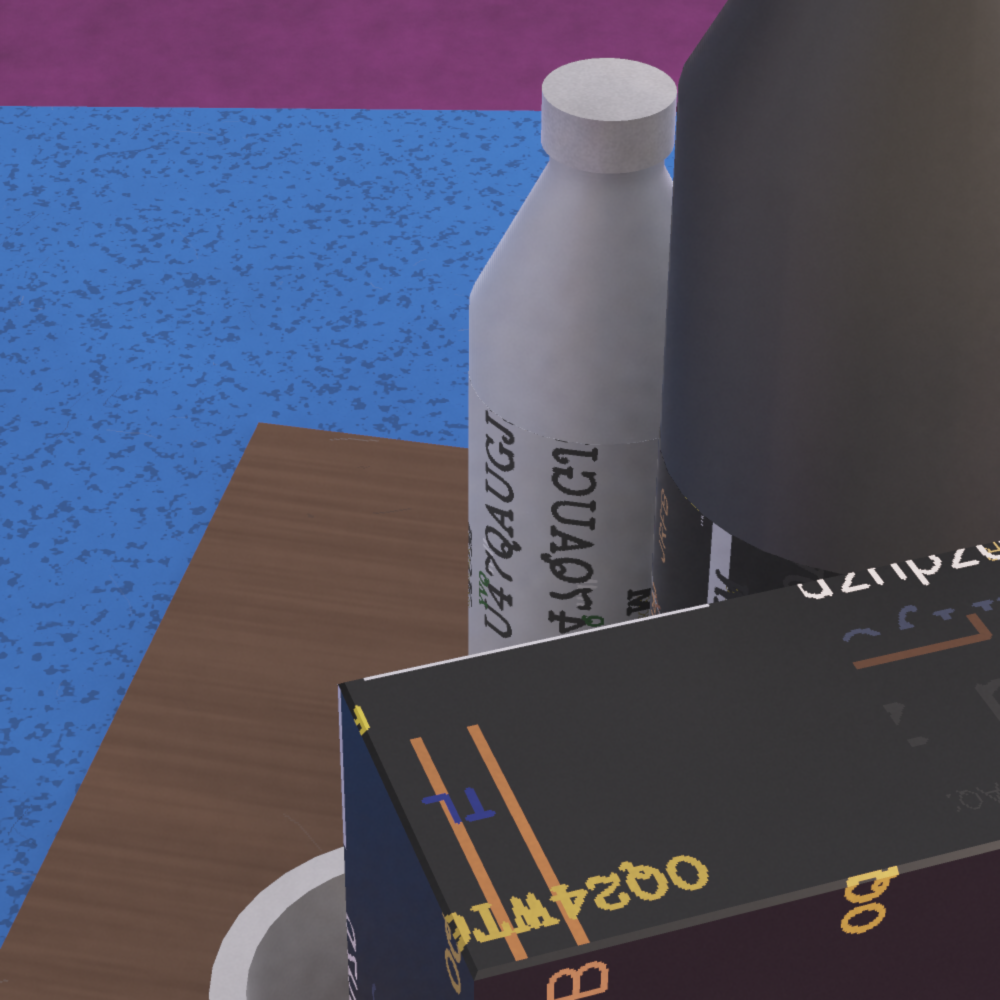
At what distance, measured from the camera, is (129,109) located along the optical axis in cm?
97.0

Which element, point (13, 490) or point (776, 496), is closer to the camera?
point (776, 496)

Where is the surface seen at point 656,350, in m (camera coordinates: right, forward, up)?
(0.035, 0.595, 0.034)

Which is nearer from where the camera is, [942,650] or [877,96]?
[942,650]

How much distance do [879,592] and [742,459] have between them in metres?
0.10

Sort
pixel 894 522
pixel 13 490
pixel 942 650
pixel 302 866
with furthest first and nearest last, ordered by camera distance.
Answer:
pixel 13 490
pixel 302 866
pixel 894 522
pixel 942 650

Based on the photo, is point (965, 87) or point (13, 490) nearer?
point (965, 87)

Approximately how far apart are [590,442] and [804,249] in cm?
15.3

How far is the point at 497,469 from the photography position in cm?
62.3

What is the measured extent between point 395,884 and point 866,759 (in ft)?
0.22

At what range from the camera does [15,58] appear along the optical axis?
2.72m

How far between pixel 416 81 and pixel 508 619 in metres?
2.09

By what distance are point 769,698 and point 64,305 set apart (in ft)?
1.73

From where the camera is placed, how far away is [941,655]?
0.38 m

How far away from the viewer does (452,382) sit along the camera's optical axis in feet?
2.71

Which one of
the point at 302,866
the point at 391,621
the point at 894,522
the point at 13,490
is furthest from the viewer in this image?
the point at 13,490

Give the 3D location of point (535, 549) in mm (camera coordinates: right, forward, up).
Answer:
(8, 627, -12)

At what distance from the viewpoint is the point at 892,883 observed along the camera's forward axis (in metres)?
0.35

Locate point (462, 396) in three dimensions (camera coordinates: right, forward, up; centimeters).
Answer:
(-1.2, 82.0, 3.2)

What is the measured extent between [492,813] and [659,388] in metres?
0.26

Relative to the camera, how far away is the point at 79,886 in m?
0.64

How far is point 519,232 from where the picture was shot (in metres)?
0.60

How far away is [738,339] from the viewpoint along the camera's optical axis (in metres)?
0.48
